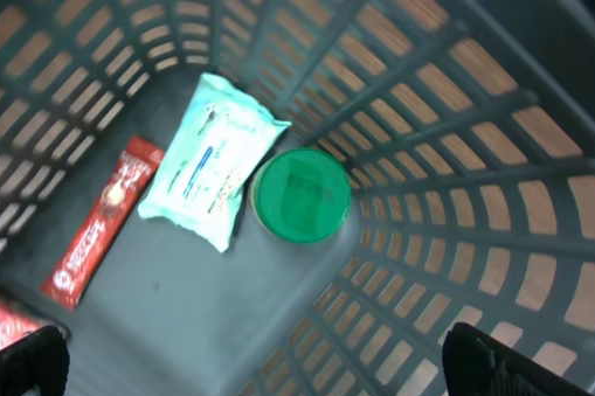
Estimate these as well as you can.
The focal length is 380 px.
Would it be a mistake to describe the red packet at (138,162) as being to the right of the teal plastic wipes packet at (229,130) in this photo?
yes
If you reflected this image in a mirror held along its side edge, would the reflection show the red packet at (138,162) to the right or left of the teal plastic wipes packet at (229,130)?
right
